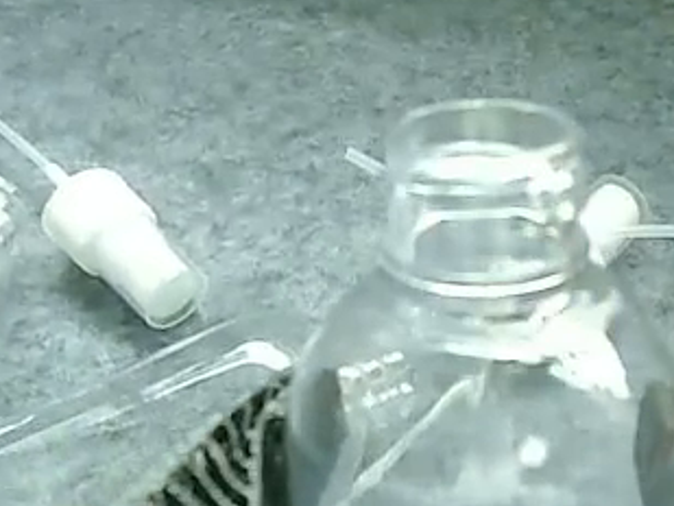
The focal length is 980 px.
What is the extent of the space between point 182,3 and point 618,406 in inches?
10.53

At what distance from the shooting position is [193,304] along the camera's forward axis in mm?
252

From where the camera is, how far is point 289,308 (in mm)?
251

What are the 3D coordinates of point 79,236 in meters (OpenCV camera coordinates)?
(-0.062, -0.004, 0.251)

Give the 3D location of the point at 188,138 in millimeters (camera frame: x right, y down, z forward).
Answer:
(-43, -34, 294)

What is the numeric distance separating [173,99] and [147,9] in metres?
0.047

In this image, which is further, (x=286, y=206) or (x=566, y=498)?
(x=286, y=206)

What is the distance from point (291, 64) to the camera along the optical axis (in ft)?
1.019

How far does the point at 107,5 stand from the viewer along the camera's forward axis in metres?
0.339

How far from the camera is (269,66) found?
31.1 centimetres

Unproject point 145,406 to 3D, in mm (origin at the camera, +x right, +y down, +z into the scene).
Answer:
(-44, 36, 239)

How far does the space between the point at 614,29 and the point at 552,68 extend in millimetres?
28

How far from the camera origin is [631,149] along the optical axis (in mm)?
273

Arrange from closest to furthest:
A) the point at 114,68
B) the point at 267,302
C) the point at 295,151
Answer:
the point at 267,302 < the point at 295,151 < the point at 114,68

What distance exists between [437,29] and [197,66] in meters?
0.077

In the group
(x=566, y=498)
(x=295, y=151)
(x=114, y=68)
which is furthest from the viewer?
(x=114, y=68)

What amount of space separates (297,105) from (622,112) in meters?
0.097

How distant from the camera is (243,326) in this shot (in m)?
0.250

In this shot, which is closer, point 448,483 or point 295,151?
point 448,483

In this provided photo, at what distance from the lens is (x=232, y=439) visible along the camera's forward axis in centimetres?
11.2

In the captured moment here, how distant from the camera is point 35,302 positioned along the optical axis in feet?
0.859

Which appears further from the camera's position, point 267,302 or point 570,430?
point 267,302

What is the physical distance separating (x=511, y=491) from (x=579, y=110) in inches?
7.97
